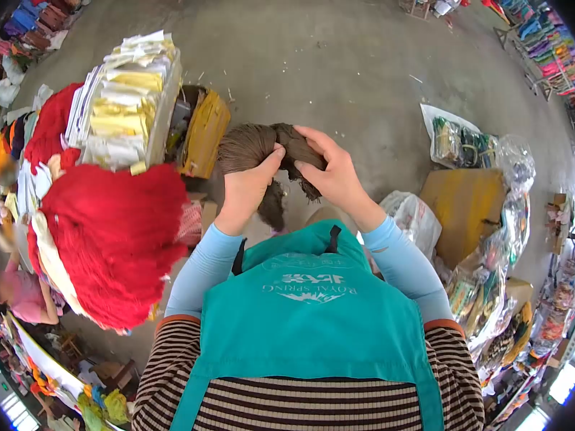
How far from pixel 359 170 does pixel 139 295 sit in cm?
132.6

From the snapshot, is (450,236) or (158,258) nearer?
(158,258)

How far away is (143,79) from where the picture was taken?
1.645 feet

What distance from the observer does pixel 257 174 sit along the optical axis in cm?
30.2

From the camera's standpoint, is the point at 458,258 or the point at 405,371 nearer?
the point at 405,371

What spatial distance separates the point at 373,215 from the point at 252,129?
0.726ft

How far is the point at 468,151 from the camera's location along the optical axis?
1187 millimetres

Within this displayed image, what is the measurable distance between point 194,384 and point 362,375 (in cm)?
15.2

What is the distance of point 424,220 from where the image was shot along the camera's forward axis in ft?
3.362

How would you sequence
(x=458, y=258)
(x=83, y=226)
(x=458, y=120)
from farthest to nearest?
1. (x=458, y=120)
2. (x=458, y=258)
3. (x=83, y=226)

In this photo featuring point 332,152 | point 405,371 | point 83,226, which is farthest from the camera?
point 83,226

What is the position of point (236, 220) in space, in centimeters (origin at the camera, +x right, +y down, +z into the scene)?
(-7.3, 0.7, 31.2)

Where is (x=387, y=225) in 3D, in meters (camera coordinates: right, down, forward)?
(0.155, 0.016, 0.318)

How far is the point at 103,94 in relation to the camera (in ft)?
1.628

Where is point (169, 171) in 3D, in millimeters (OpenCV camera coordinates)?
(-412, -154, 691)

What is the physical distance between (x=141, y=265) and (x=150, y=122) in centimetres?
42.9

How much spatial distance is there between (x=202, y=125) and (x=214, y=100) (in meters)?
0.148

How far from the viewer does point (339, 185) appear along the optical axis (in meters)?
0.311

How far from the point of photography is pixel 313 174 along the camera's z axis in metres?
0.318

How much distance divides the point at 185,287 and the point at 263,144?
0.857ft

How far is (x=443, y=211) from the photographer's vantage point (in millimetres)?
1059

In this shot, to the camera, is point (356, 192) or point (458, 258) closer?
point (356, 192)

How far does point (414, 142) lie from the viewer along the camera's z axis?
1.317 meters
